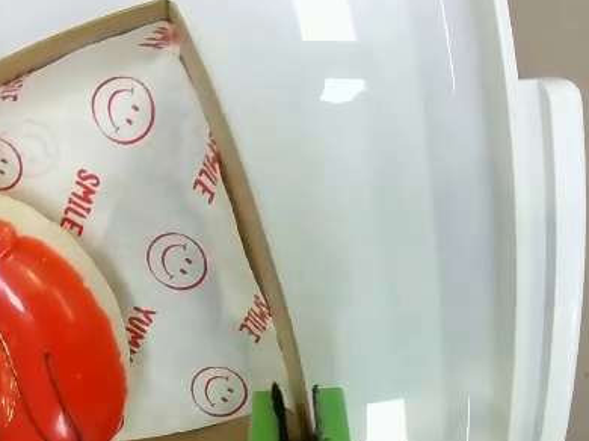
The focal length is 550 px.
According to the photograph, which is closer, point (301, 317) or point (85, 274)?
point (85, 274)

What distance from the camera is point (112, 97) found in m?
0.136

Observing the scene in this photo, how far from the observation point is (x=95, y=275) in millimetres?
140

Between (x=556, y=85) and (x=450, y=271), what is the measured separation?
60 millimetres

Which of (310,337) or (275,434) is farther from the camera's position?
(310,337)

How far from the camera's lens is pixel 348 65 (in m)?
0.136

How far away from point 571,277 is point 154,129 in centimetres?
11.6

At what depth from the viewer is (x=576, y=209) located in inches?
4.96

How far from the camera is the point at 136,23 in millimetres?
131

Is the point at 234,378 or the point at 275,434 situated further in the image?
the point at 234,378

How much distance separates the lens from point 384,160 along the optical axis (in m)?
0.143

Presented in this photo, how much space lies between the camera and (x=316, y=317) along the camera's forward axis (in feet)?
0.510

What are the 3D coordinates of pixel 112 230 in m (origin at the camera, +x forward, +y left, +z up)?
(0.147, 0.051, -0.002)

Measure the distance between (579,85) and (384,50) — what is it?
0.061 meters

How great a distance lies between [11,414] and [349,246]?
4.13 inches

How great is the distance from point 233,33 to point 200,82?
15 millimetres

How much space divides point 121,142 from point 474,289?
0.349 ft

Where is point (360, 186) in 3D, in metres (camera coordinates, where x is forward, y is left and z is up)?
(0.145, -0.018, 0.009)

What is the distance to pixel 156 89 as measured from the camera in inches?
5.36

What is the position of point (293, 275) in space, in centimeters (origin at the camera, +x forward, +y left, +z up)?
(15.2, 0.0, -1.5)

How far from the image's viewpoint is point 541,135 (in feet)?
0.403
